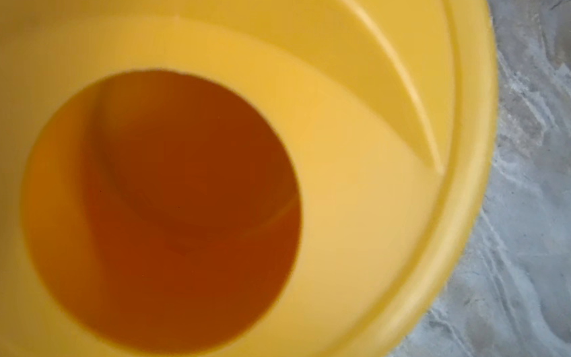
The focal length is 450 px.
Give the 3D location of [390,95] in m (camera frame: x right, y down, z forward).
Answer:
(0.013, -0.010, 0.062)

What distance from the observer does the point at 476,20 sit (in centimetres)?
6.3

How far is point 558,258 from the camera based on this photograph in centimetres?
20.4

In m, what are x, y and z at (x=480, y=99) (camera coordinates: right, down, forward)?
(0.025, -0.010, 0.064)

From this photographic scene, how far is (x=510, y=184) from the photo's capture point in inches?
7.84

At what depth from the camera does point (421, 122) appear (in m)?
0.063

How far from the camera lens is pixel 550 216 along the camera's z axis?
0.202m

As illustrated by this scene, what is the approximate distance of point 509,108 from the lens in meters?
0.196

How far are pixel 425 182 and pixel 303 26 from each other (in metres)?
0.025

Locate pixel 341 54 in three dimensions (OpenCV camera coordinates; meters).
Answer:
(0.007, -0.015, 0.059)

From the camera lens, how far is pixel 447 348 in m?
0.201

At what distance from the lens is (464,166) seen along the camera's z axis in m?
0.065

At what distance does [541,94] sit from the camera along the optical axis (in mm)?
198
